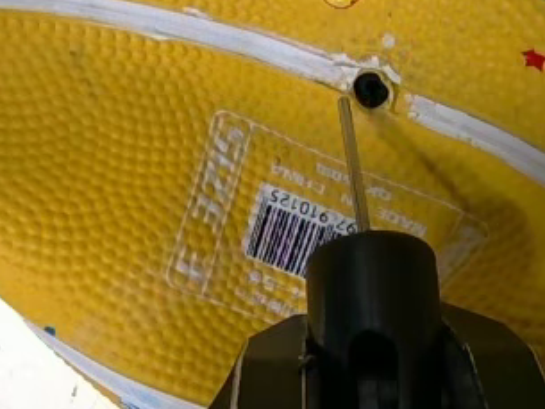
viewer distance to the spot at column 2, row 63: 4.6 in
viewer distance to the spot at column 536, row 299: 4.1 in
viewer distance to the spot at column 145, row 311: 4.6 in
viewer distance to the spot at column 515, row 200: 4.3 in
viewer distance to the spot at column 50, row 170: 4.7 in
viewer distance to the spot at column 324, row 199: 4.9 in
